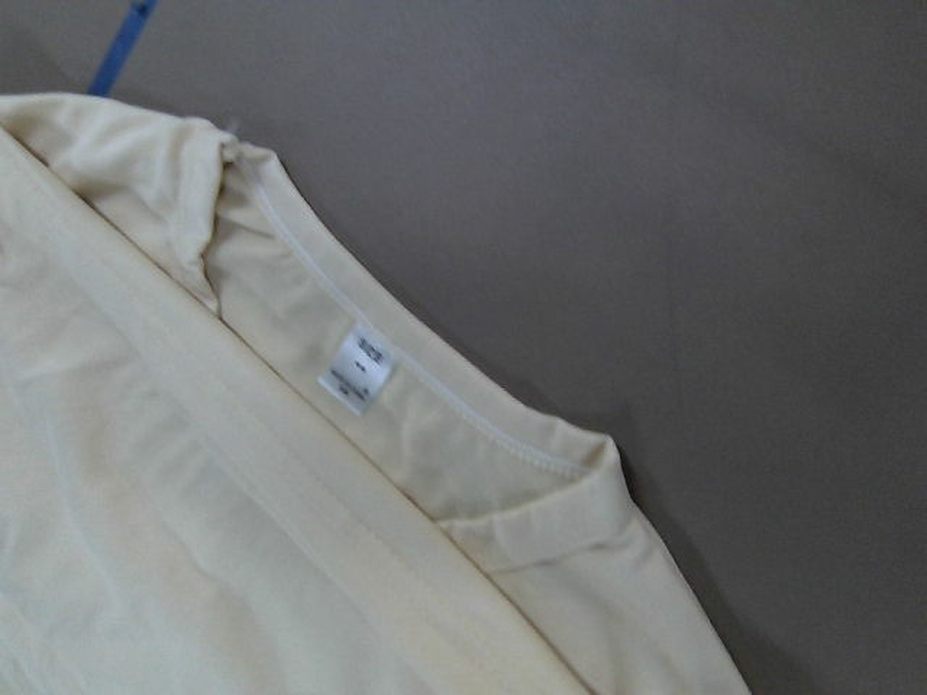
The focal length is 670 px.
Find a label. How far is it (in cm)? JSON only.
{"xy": [357, 368], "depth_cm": 24.7}
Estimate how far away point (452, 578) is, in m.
0.231
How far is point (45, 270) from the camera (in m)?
0.280
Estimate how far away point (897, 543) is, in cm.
18.9
